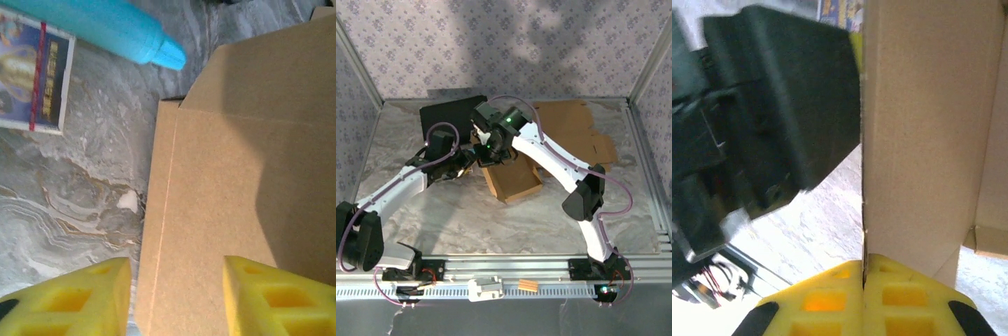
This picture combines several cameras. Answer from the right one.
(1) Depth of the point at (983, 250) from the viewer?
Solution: Around 226 millimeters
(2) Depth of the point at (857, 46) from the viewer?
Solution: Around 97 millimeters
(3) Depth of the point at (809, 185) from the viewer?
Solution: Around 94 millimeters
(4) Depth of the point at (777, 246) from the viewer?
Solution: Around 366 millimeters
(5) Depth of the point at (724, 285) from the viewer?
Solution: Around 415 millimeters
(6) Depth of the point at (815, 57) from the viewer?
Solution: Around 89 millimeters
